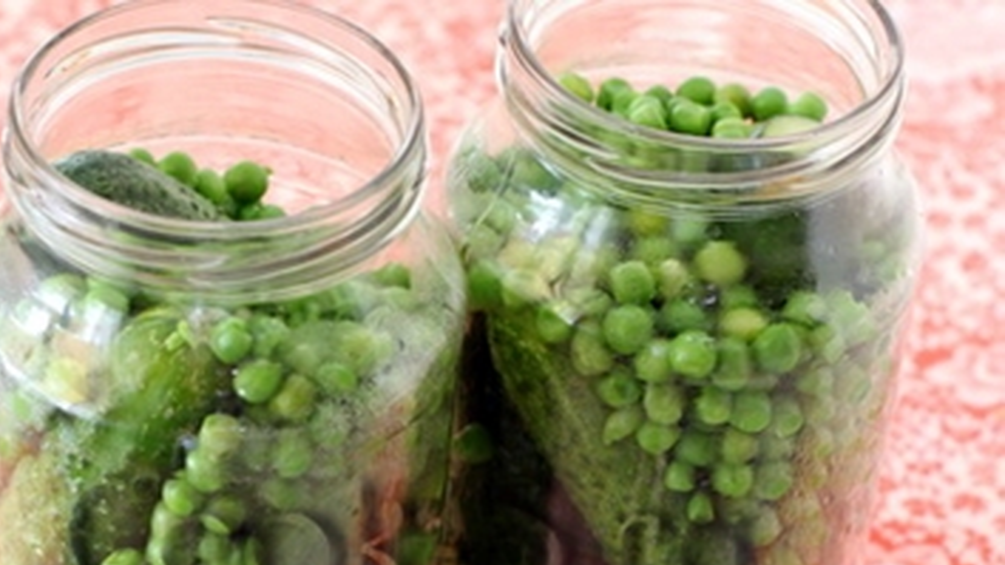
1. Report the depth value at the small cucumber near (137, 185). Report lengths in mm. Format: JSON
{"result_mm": 680}
